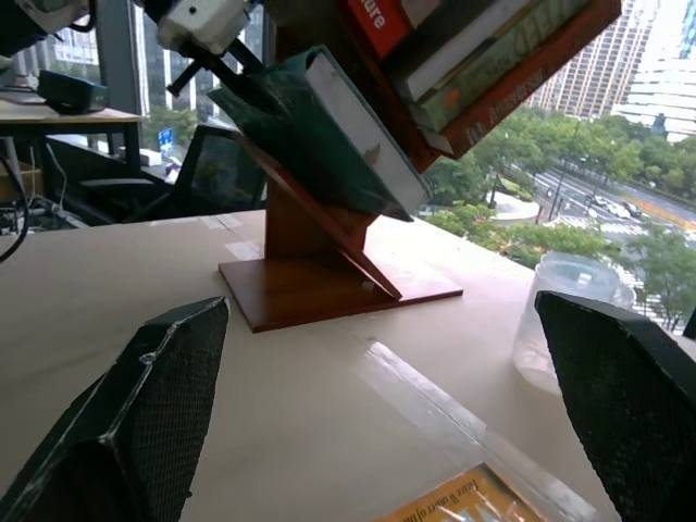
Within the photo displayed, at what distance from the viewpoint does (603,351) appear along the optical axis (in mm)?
77

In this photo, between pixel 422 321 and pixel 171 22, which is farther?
pixel 422 321

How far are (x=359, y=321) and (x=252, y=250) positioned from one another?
0.665 feet

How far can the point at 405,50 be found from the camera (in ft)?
1.09

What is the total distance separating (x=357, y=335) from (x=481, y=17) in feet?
0.93

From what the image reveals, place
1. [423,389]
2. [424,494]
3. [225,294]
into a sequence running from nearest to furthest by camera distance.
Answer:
[424,494] < [423,389] < [225,294]

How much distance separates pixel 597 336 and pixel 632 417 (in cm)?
1.5

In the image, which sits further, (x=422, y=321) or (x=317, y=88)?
(x=422, y=321)

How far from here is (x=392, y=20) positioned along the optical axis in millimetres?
310

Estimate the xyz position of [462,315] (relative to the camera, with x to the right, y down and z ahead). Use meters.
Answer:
(0.134, 0.062, 0.479)

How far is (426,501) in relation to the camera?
250mm

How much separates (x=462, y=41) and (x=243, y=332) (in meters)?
0.30

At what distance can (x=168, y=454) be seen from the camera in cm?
6.9

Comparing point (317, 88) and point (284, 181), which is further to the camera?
point (284, 181)

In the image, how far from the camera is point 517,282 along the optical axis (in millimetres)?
591

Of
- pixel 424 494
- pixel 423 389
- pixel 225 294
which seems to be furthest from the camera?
pixel 225 294

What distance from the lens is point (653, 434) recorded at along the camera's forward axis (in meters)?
0.07

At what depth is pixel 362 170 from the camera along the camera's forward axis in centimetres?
35.5

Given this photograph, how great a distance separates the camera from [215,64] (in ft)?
1.15

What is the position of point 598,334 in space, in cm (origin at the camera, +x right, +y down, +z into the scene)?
(4.7, 1.4, 7.9)

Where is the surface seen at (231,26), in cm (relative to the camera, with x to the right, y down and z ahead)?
(-8.5, -17.9, 32.4)

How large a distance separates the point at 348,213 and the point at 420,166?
0.418 feet
